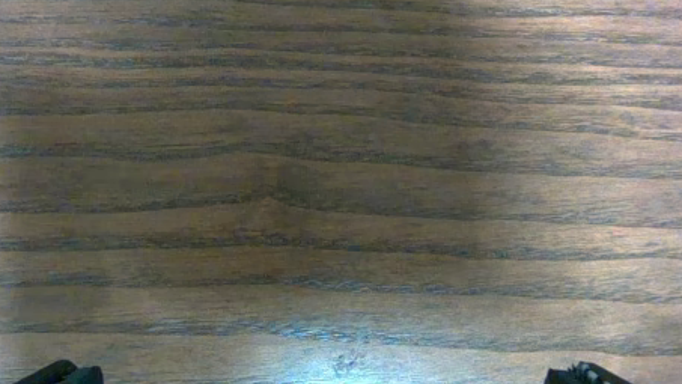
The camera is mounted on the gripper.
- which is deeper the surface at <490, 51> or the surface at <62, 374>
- The surface at <490, 51>.
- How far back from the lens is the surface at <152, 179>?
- 117 mm.
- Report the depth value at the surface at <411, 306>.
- 125 mm.
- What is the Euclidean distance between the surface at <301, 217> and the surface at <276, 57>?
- 40 mm.
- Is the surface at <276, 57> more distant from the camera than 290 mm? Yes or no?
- No.
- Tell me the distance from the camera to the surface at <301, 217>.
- 122 mm.
